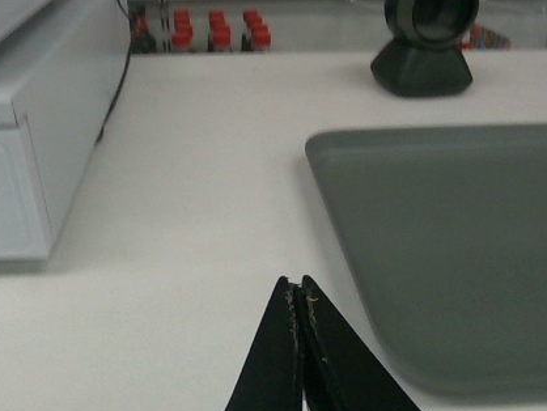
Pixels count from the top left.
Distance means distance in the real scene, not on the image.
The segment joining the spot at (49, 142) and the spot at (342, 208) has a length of 0.202 m.
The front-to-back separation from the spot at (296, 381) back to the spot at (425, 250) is 0.269 m.
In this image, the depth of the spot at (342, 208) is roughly 0.382 m.
